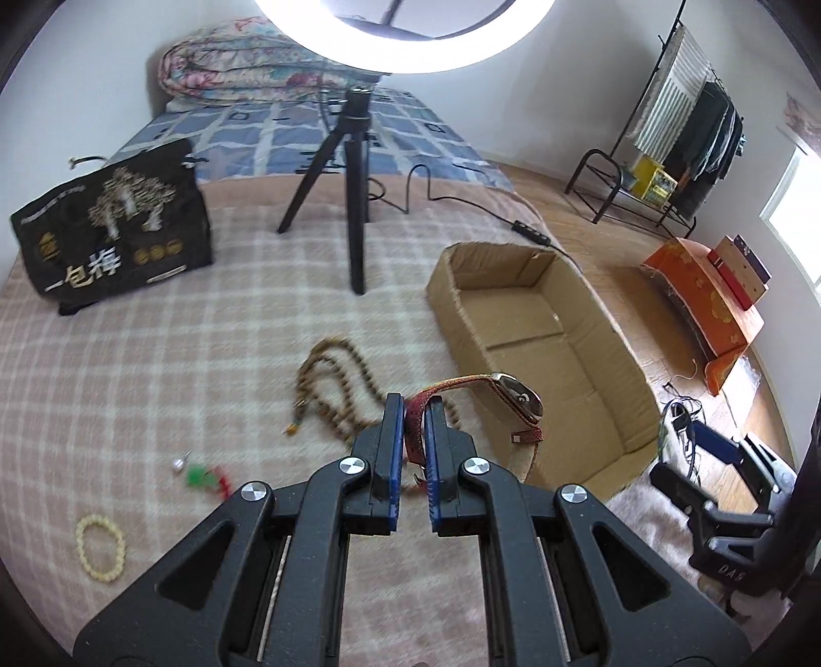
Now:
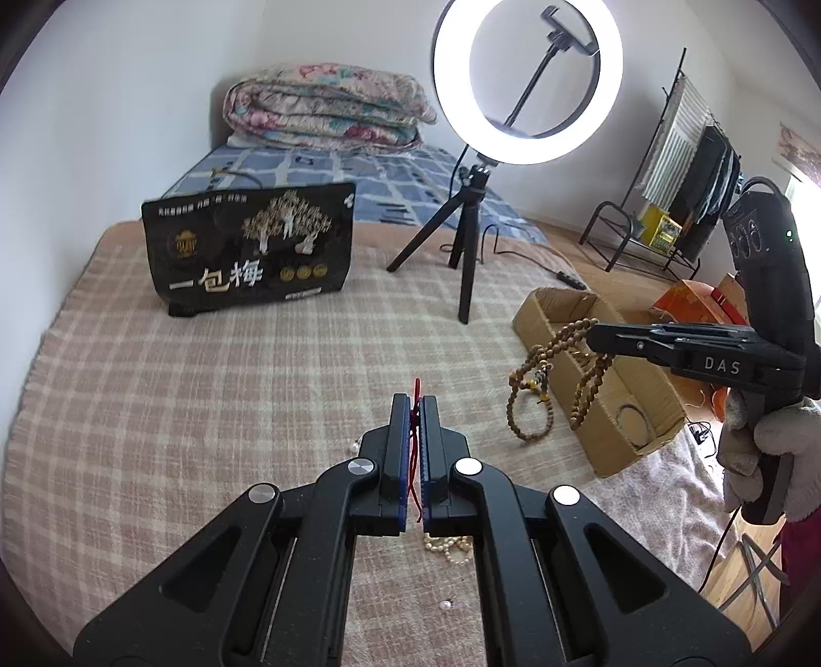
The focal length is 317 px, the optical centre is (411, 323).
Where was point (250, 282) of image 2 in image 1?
[110, 272]
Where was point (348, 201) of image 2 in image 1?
[186, 163]
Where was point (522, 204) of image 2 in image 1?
[501, 149]
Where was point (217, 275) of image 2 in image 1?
[79, 270]
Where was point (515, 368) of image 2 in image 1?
[414, 358]
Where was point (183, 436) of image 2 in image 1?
[53, 443]
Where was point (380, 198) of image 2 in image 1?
[309, 146]
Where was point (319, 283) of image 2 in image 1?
[181, 260]
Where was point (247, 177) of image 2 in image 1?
hidden
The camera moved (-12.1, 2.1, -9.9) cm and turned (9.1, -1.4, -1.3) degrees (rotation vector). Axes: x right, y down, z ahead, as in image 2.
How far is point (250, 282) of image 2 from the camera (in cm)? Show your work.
Match in image 1: (110, 272)
Lens distortion: too large to triangulate
Estimated depth ≈ 32.3 cm
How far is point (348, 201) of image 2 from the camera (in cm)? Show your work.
Match in image 1: (186, 163)
Lens distortion: too large to triangulate
Estimated depth ≈ 32.5 cm
